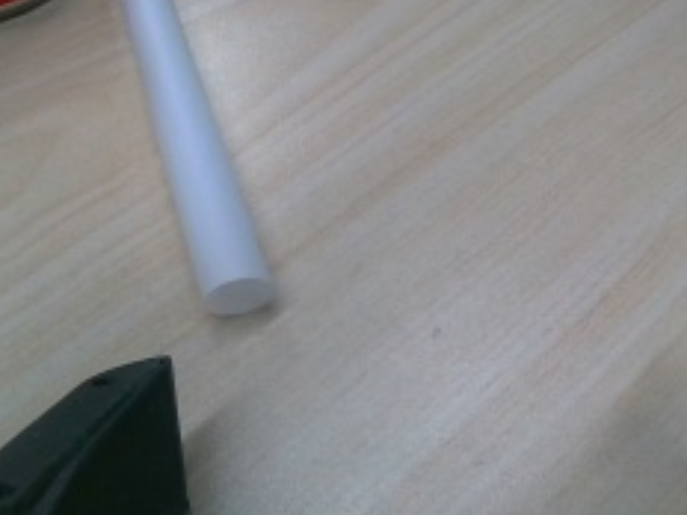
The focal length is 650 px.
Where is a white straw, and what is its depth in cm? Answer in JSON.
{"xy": [232, 270], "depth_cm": 11.4}
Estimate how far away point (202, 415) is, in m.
0.109
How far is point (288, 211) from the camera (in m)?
0.130
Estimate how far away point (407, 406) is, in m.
0.110
